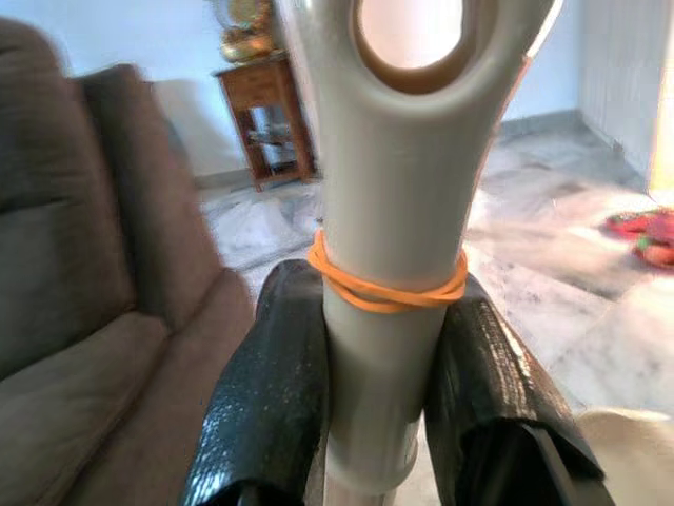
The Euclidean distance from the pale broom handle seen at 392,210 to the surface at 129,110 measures 81.2 centimeters.
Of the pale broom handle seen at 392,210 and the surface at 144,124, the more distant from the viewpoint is the surface at 144,124.
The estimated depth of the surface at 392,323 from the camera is 6.4 centimeters.
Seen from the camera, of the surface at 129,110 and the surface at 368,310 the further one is the surface at 129,110.
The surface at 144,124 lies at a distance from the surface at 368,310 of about 80.1 centimeters.
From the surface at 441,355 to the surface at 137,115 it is 80.7 centimeters.
